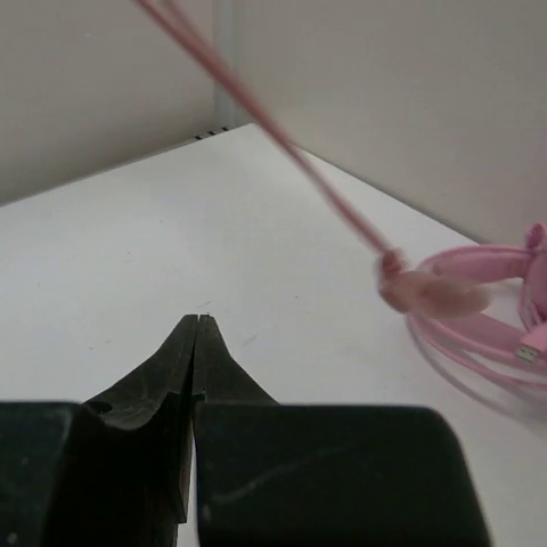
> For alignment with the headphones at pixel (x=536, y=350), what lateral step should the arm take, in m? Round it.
right 0.24
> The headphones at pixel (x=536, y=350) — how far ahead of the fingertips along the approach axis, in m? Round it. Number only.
0.09
